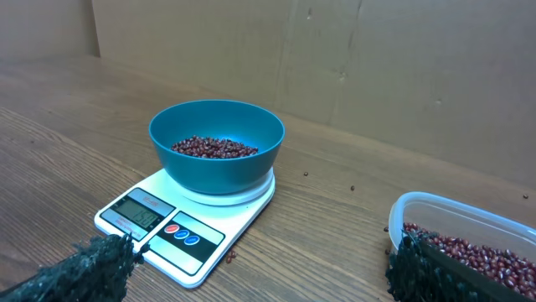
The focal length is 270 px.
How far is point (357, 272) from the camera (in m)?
0.300
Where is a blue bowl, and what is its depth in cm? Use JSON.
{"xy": [219, 118], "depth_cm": 42.2}
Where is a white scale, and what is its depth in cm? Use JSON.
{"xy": [190, 223], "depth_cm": 30.7}
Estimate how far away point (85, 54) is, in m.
0.936
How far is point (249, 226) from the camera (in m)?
0.341
